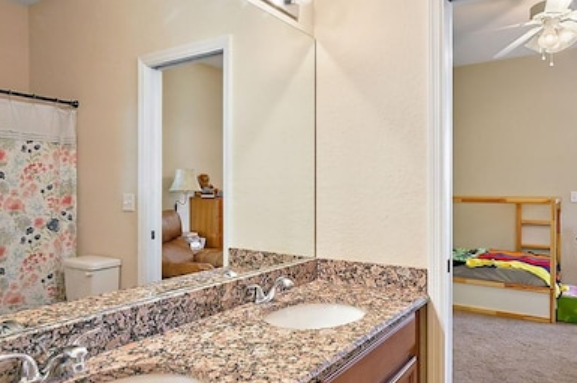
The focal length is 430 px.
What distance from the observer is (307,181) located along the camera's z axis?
2027 mm

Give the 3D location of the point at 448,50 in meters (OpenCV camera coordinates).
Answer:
(0.66, -0.58, 1.71)

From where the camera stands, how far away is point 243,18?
178cm

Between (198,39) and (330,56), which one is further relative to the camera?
(330,56)

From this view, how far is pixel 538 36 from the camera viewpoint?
3164mm

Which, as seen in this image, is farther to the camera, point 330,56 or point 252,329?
point 330,56

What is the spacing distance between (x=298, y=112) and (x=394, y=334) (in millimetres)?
1085

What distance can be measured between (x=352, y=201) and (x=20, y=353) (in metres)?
1.32

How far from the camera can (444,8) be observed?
169 centimetres

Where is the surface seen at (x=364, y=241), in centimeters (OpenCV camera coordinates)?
(34, 22, 187)

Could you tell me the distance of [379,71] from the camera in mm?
1819

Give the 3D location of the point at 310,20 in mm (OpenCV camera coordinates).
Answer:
(113, -810, 2030)

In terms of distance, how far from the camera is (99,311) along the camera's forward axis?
1.16m

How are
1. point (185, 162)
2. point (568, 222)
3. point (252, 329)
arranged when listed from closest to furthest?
point (252, 329) < point (185, 162) < point (568, 222)

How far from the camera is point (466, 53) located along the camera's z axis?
4633mm

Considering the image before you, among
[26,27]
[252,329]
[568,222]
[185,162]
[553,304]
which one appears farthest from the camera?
[568,222]

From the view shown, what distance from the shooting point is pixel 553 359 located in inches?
113

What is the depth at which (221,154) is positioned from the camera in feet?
5.63

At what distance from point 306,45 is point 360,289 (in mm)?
1151

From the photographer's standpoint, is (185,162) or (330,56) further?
(330,56)

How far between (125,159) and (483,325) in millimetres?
3465

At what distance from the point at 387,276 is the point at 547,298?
8.95ft

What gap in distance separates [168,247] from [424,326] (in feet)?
3.47
